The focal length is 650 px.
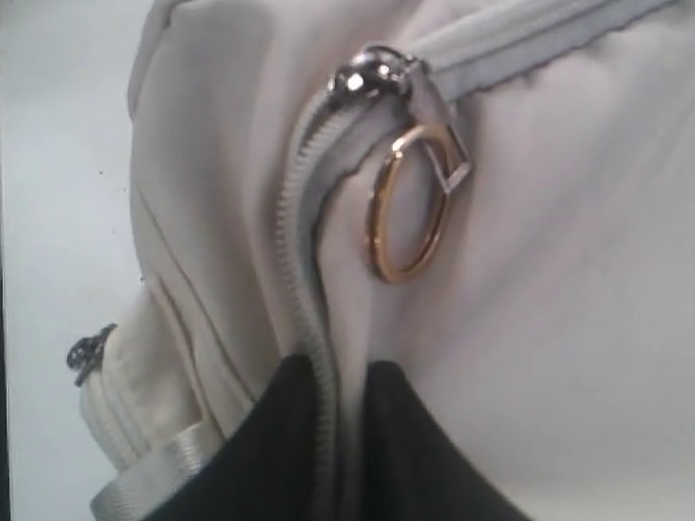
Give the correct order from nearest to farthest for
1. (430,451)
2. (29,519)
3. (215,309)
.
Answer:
(430,451) → (215,309) → (29,519)

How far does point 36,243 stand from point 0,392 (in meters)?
0.074

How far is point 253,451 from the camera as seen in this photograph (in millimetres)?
85

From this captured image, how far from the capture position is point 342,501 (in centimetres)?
10.9

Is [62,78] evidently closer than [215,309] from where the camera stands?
No

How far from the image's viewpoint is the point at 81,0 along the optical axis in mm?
360

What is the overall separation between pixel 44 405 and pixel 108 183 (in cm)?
11.2

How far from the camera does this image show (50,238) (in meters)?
0.329

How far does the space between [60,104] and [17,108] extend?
0.023 metres

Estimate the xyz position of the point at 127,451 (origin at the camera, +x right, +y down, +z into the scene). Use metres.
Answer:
(-0.047, 0.041, 0.140)

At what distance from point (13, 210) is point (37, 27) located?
106 mm

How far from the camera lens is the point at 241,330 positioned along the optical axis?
0.459 ft

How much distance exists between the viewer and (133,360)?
14.2cm

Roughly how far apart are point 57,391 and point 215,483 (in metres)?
0.266

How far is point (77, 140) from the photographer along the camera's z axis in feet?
1.117

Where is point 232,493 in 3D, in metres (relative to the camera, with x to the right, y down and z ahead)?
(-0.013, 0.027, 0.075)

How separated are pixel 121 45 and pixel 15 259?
12.6 centimetres

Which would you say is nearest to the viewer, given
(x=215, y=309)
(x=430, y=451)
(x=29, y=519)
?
(x=430, y=451)

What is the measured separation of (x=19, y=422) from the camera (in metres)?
0.309

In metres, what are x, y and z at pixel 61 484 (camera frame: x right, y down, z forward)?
(-0.130, 0.102, 0.300)

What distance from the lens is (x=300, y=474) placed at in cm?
8.9

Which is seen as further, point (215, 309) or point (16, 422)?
point (16, 422)

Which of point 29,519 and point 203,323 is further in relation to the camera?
point 29,519
